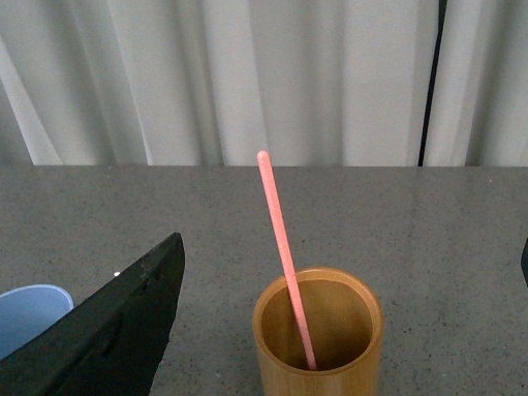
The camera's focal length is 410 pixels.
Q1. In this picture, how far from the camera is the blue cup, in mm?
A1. About 303 millimeters.

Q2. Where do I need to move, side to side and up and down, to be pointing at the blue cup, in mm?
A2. Left 225 millimeters / down 186 millimeters.

